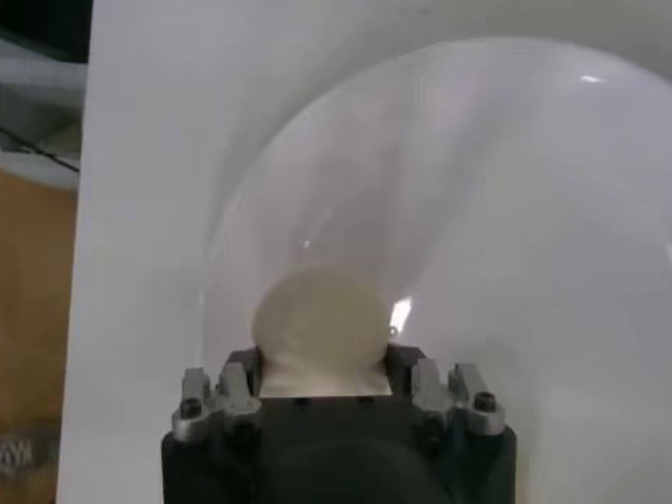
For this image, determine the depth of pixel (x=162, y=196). 10.9 inches
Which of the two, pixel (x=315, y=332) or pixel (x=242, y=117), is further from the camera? pixel (x=242, y=117)
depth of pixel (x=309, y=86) 10.7 inches
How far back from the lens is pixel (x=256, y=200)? 10.0 inches
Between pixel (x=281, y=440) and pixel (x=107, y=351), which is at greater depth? pixel (x=107, y=351)
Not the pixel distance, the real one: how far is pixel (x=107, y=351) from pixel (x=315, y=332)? 5.8 inches
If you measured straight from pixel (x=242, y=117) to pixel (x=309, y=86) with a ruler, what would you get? 1.8 inches
